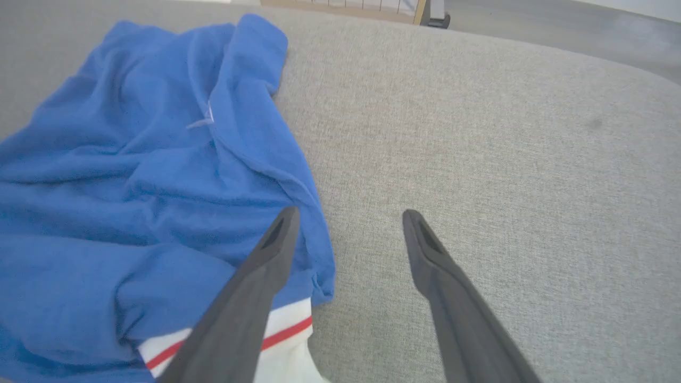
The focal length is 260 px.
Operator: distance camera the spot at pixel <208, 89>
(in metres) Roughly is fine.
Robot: ~0.22 m
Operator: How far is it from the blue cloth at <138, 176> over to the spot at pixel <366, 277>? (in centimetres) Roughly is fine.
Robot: ~17 cm
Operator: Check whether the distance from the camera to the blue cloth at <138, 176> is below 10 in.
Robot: Yes
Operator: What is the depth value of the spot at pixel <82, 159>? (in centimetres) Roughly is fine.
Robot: ~18 cm
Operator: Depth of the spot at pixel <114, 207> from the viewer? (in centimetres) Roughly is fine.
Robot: ~17 cm
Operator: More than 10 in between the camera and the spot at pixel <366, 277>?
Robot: No
